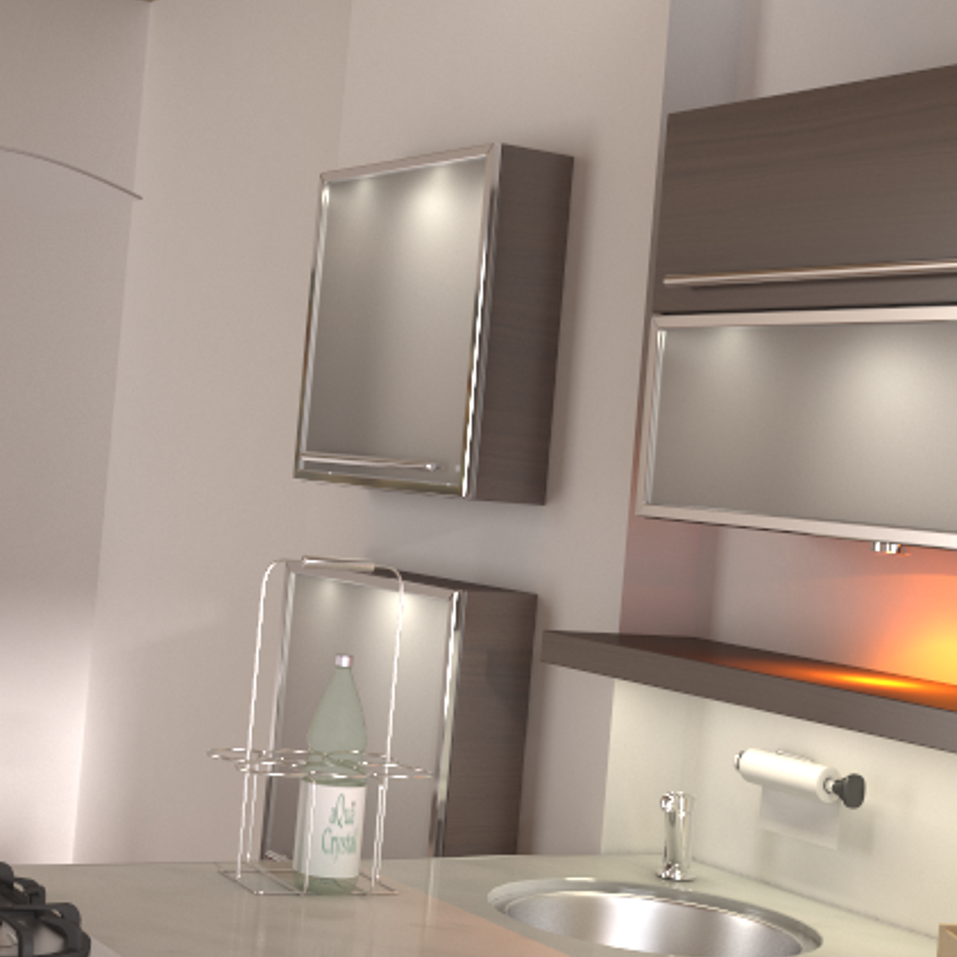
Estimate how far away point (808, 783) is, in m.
2.932
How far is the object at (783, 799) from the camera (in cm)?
295.7
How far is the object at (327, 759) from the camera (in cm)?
275.1
